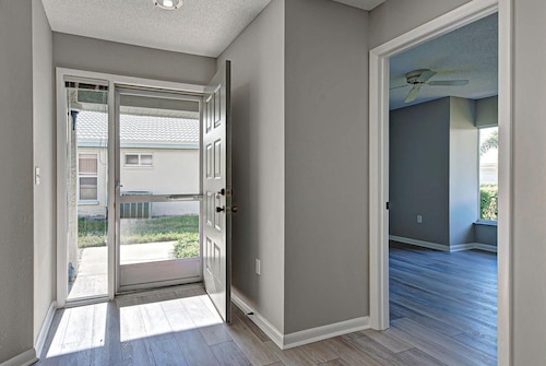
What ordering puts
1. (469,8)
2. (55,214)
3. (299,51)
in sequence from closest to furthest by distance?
(469,8) < (299,51) < (55,214)

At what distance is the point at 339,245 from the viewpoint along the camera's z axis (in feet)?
8.29

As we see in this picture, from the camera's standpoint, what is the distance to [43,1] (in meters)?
2.32

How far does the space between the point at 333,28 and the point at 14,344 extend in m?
2.95

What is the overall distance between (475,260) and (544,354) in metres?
3.78

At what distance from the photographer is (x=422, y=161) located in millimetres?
6246

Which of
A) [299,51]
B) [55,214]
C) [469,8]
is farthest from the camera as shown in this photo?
[55,214]

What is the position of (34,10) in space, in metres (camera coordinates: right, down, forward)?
(-1.56, -1.13, 2.08)

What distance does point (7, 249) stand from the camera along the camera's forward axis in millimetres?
1816

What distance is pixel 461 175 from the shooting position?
5870 mm

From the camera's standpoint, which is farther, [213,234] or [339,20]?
[213,234]

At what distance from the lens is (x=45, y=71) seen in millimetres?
2420

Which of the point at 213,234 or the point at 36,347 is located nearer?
the point at 36,347

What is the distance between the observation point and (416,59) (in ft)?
13.2

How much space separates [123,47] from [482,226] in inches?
235

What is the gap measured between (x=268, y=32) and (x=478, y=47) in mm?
2484

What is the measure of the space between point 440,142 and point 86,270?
5609 millimetres

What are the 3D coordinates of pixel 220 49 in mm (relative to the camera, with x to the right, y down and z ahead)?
(-539, -1328, 3336)

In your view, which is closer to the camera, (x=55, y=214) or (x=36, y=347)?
(x=36, y=347)

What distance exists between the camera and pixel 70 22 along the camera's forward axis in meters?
2.65

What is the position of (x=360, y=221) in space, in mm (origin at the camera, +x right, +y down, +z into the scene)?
(664, 297, 2623)

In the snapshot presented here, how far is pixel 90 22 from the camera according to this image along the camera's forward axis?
2.66m

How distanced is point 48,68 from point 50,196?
41.0 inches
